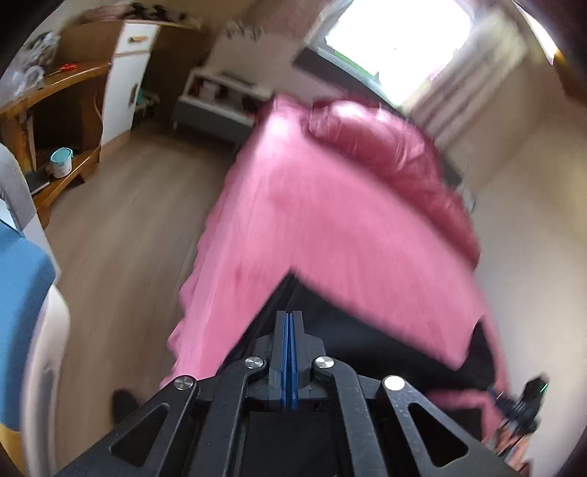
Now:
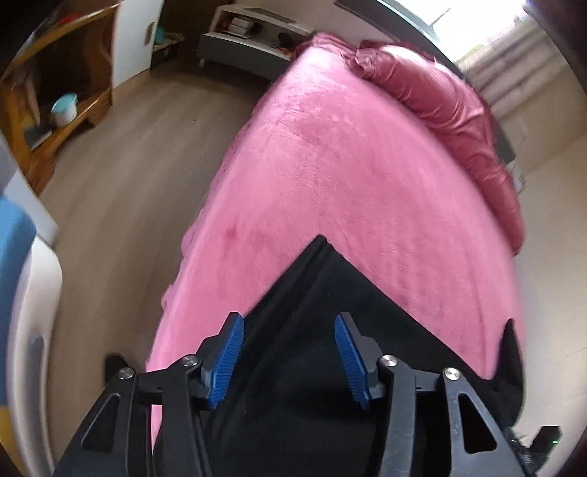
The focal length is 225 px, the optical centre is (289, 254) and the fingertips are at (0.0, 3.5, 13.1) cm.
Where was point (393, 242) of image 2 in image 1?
[342, 273]
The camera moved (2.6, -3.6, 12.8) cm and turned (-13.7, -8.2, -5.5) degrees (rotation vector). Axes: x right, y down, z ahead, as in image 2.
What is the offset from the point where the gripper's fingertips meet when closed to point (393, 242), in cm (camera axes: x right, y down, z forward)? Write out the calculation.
In image 1: (342, 273)
Lens distortion: too large to triangulate
Depth: about 27.0 cm
Right of the camera: about 13.4 cm
Down from the camera: about -1.5 cm
From the fingertips = (right, down, depth) - fingertips = (13.4, -1.5, 27.0) - (0.0, 3.5, 13.1) = (13.4, -5.0, 13.9) cm
Would closing now pinch that exact spot? no
